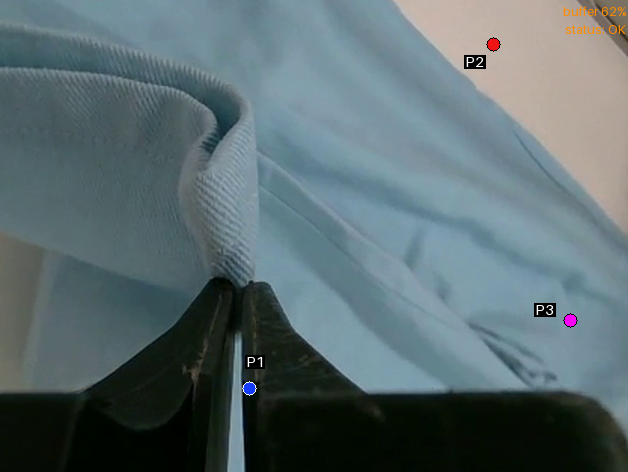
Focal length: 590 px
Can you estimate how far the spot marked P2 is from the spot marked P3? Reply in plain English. The distance is about 0.293 m.
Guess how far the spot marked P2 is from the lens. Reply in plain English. Roughly 0.576 m.
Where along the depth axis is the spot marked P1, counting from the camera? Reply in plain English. Approximately 0.081 m.
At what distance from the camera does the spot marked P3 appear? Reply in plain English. Roughly 0.637 m from the viewpoint.
